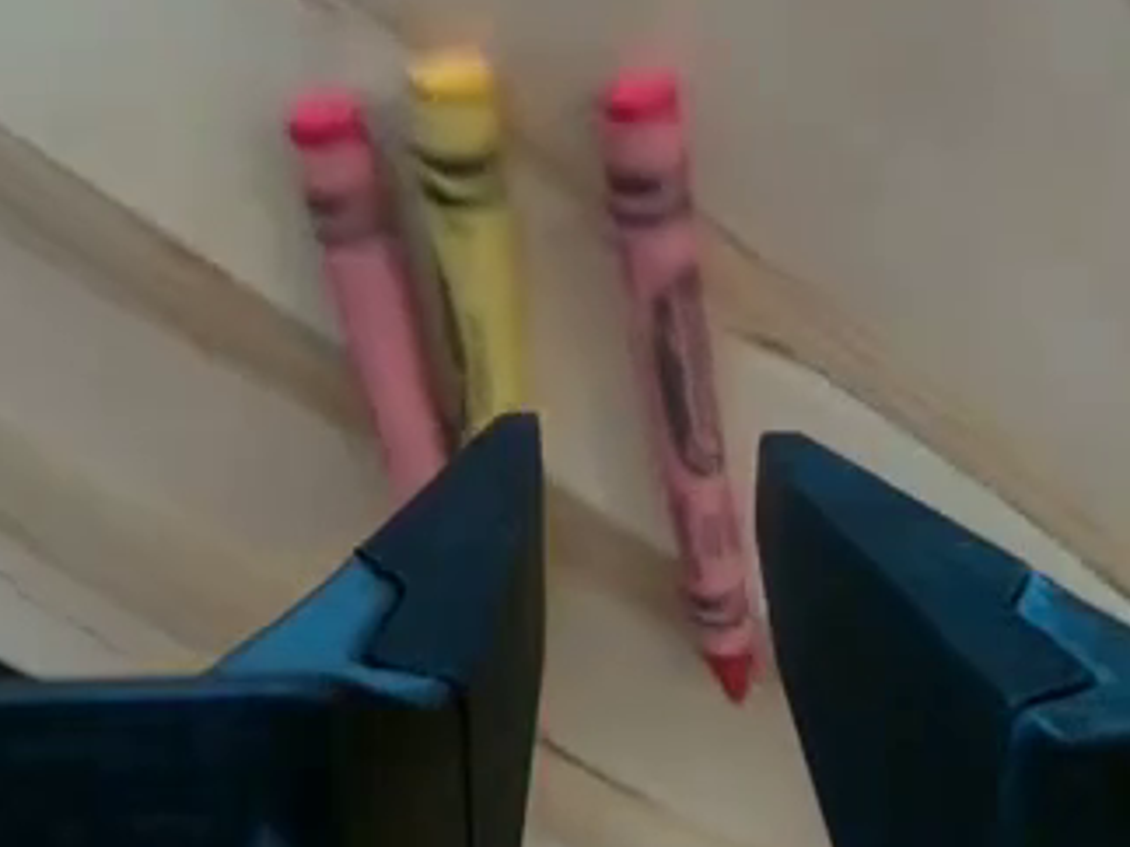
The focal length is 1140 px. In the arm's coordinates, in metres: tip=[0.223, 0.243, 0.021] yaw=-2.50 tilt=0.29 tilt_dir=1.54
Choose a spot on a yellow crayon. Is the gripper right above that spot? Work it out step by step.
Yellow crayon: pixel (453, 82)
Spot straight below the gripper: (702, 323)
Offset right in the image ≈ -0.028 m
Offset up in the image ≈ 0.028 m
Image right, in the arm's axes = (cos(yaw), sin(yaw)) = (cos(-2.50), sin(-2.50)) = (-0.801, -0.598)
Image up, in the arm's axes = (-sin(yaw), cos(yaw)) = (0.598, -0.801)
Move = offset right × image right + offset up × image up = -0.028 × (-0.801, -0.598) + 0.028 × (0.598, -0.801) = (0.039, -0.006) m
Goal = tip + move = (0.223, 0.243) + (0.039, -0.006) = (0.262, 0.237) m
Distance to move = √(0.039² + (-0.006)²) = 0.039 m
Lined up (within 0.02 m)? 0.039 ≥ 0.02, so no
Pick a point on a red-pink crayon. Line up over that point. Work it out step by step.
Red-pink crayon: pixel (645, 141)
Spot straight below the gripper: (702, 323)
Offset right in the image ≈ -0.008 m
Offset up in the image ≈ 0.022 m
Image right, in the arm's axes = (cos(yaw), sin(yaw)) = (cos(-2.50), sin(-2.50)) = (-0.801, -0.598)
Image up, in the arm's axes = (-sin(yaw), cos(yaw)) = (0.598, -0.801)
Move = offset right × image right + offset up × image up = -0.008 × (-0.801, -0.598) + 0.022 × (0.598, -0.801) = (0.020, -0.013) m
Goal = tip + move = (0.223, 0.243) + (0.020, -0.013) = (0.243, 0.230) m
Distance to move = √(0.020² + (-0.013)²) = 0.024 m
Lined up to begin with (within 0.02 m)? 0.024 ≥ 0.02, so no
